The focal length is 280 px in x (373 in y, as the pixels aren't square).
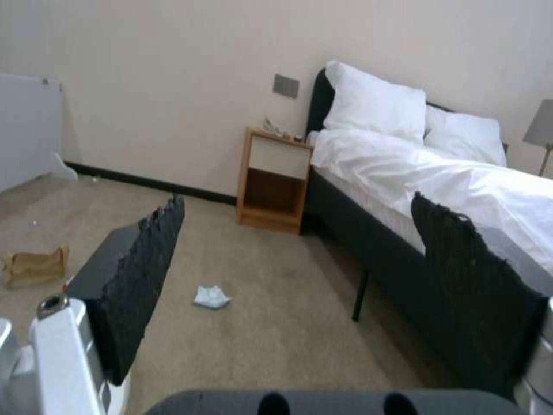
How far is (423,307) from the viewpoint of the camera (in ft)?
2.703

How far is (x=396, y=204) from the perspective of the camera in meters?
0.902

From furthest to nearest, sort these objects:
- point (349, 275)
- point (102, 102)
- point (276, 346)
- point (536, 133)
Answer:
point (536, 133), point (102, 102), point (349, 275), point (276, 346)

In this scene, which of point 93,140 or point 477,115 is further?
point 477,115

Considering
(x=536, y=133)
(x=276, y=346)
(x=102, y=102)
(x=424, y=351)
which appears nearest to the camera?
(x=276, y=346)

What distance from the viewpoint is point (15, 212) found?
3.928 ft

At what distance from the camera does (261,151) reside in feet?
5.483

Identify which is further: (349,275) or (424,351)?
(349,275)

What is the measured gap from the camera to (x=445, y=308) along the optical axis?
746 mm

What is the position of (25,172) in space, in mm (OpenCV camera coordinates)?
(-1289, -128, 1420)

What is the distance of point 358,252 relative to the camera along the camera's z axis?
118.9 centimetres

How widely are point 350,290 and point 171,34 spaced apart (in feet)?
5.082

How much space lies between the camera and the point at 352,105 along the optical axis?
70.57 inches

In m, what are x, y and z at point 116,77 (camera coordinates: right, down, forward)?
(-0.994, -0.597, 1.720)

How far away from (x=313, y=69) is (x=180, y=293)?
57.97 inches

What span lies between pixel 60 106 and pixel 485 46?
296.9 centimetres

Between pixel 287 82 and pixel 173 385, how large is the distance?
1620 millimetres

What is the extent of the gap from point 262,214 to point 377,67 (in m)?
1.176

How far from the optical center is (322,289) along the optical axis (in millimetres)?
1293

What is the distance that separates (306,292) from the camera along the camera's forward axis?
4.071ft

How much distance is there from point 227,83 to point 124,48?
2.068 ft

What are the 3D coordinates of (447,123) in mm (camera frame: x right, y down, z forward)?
(1238, -450, 2021)

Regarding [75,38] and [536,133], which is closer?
[75,38]
